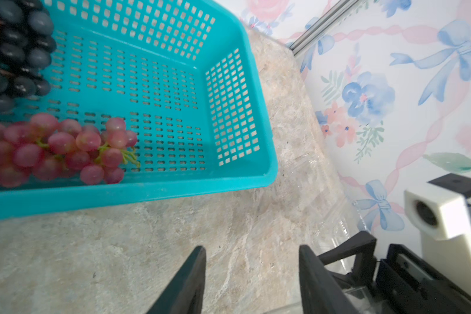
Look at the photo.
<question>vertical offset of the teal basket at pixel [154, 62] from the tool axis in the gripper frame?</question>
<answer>50 mm up</answer>
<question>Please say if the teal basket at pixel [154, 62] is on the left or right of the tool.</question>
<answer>Left</answer>
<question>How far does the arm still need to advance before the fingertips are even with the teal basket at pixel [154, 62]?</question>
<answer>266 mm</answer>
